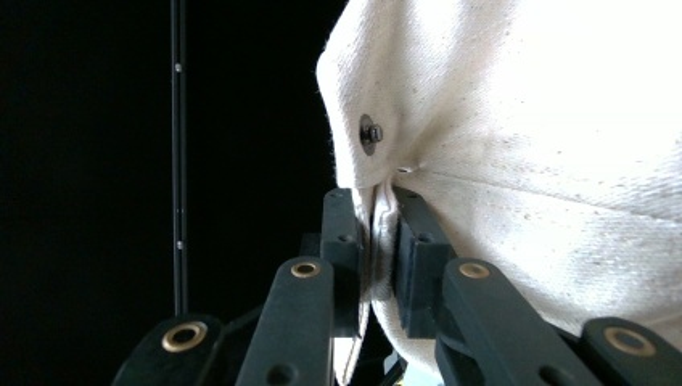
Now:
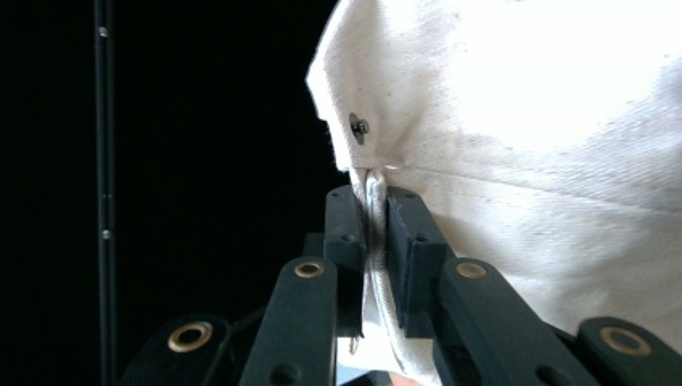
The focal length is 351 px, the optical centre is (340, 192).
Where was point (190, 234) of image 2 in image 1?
[251, 244]
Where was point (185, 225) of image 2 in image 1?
[247, 237]
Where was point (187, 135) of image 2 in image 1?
[247, 154]
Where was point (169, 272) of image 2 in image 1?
[233, 280]
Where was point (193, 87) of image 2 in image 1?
[253, 110]
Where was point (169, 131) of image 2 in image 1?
[232, 150]
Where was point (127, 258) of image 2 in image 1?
[197, 266]
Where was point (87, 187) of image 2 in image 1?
[164, 203]
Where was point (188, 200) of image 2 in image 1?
[249, 213]
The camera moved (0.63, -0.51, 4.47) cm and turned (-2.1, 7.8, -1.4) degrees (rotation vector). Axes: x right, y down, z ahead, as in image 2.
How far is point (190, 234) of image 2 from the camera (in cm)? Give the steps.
Same point in image 1: (251, 244)
Lens distortion: small
With the camera's turn undone = (251, 244) rotated by (2.1, -7.8, 1.4) degrees = (197, 230)
Shift in x = 197 - 190 = 7 px, too small to triangulate
Estimated depth: about 108.2 cm
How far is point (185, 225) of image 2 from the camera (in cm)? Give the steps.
Same point in image 1: (247, 237)
Lens distortion: small
With the camera's turn undone = (247, 237) rotated by (2.1, -7.8, 1.4) degrees = (193, 223)
Shift in x = 193 - 185 = 8 px, too small to triangulate
Estimated depth: about 107.0 cm
